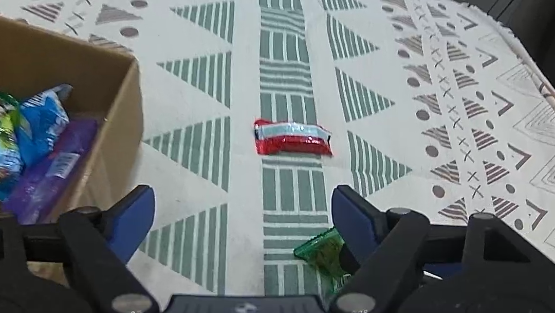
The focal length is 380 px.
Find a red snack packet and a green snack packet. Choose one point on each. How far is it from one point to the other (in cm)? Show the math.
Red snack packet: at (292, 137), depth ≈ 32.8 cm
Green snack packet: at (319, 250), depth ≈ 26.6 cm
Offset in the image plane ≈ 8.1 cm
Depth offset = 32.8 - 26.6 = 6.2 cm
Distance = √(offset in the image plane² + depth offset²) = √(8.1² + 6.2²) = 10.2 cm
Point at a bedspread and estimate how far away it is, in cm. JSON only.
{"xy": [427, 75], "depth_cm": 45.0}
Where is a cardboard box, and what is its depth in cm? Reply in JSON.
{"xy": [125, 112], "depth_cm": 20.9}
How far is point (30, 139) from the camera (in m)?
0.214
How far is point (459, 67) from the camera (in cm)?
47.4
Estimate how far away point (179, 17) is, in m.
0.399
